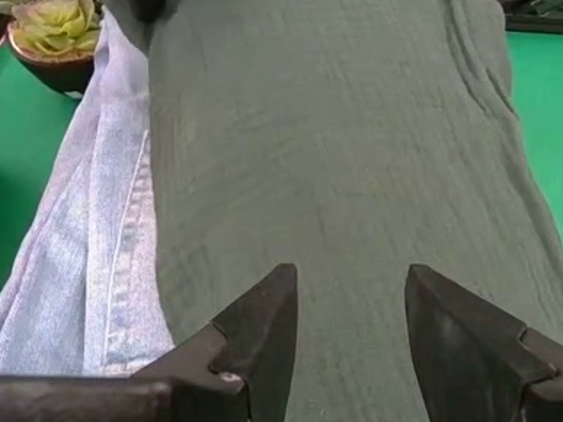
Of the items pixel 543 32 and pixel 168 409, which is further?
pixel 543 32

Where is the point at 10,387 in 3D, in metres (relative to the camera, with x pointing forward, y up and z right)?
(0.037, -0.014, -0.021)

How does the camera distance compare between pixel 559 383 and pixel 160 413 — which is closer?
pixel 160 413

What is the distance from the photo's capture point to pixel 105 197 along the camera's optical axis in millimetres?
241

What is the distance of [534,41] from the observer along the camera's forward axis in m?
0.403

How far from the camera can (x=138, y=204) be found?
0.245 meters

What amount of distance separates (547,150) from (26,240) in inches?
13.79

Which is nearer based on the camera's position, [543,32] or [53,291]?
[53,291]

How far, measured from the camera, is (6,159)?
381 mm

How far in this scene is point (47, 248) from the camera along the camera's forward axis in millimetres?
226

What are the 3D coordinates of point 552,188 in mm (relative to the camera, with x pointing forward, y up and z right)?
(332, 16, 196)

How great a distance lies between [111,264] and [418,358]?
0.170m

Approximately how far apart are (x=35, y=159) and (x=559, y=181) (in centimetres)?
40.1

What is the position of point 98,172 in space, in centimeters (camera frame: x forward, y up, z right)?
(24.7, 2.0, -9.5)

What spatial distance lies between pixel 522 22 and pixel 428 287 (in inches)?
16.05

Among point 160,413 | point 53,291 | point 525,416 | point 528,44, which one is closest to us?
point 160,413

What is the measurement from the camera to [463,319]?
0.075 m

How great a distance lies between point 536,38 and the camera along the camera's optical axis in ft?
1.330

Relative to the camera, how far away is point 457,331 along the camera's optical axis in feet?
0.244

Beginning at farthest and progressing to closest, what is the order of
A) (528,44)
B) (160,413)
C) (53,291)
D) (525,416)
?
1. (528,44)
2. (53,291)
3. (525,416)
4. (160,413)

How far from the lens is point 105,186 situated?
24.4cm

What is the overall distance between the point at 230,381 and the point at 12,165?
1.265 feet
